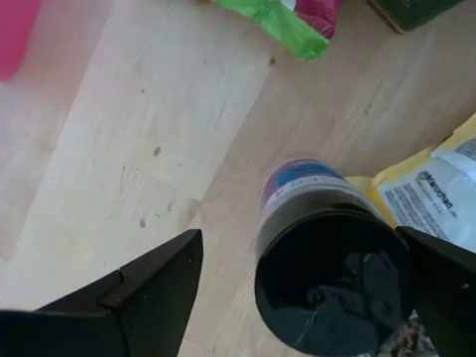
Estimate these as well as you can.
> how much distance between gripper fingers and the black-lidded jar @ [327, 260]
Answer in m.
0.027 m, roughly.
